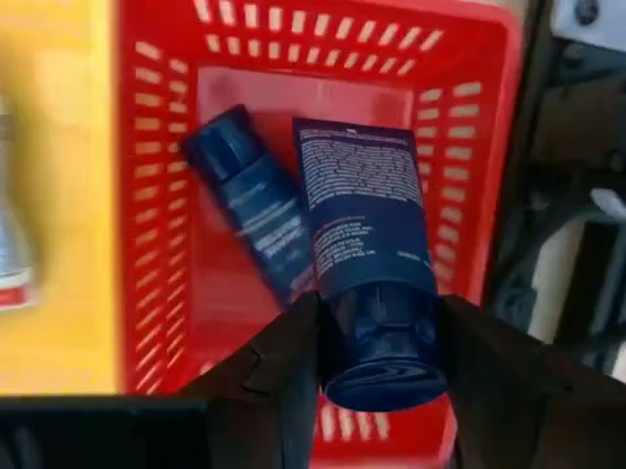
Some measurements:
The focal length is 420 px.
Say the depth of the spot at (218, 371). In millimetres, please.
66 millimetres or so.
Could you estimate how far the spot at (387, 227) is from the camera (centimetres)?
The spot at (387, 227) sits about 10.3 centimetres away.
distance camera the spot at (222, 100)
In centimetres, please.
Roughly 18.1 centimetres from the viewpoint.
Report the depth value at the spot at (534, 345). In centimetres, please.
Maybe 7.2 centimetres.
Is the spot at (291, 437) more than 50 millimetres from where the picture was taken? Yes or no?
Yes
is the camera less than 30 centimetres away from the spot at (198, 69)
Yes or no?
Yes
